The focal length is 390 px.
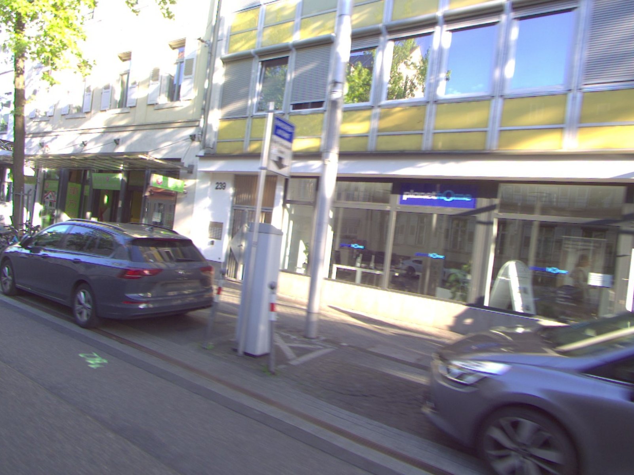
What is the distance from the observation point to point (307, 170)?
970cm

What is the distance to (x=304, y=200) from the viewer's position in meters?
11.4

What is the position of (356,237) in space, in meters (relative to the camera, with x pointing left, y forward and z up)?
(-1.48, 14.36, 0.00)

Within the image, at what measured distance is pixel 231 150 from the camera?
37.9 feet

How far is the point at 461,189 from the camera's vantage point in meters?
8.08

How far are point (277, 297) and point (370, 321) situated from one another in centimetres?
402

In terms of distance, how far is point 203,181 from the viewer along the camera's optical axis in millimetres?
12042

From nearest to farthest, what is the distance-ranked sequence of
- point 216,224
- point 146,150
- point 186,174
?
1. point 216,224
2. point 186,174
3. point 146,150

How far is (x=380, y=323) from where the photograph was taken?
813cm

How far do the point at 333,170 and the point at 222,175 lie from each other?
6373 mm

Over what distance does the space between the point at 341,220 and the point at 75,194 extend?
40.4 feet

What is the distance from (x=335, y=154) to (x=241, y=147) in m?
5.81

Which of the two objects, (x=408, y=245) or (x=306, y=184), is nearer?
(x=306, y=184)

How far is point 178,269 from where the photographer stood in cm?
565

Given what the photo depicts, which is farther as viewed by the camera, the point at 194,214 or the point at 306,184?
the point at 194,214

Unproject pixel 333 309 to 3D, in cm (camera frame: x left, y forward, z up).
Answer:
(-38, 900, -161)

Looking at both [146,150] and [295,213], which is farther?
[146,150]

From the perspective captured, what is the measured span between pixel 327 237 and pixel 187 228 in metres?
7.37

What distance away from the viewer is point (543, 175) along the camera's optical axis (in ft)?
22.8

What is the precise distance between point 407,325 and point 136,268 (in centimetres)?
538

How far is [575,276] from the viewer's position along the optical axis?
349 inches

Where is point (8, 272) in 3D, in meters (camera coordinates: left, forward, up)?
(5.51, 7.09, -0.60)

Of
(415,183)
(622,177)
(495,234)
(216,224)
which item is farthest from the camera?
(216,224)
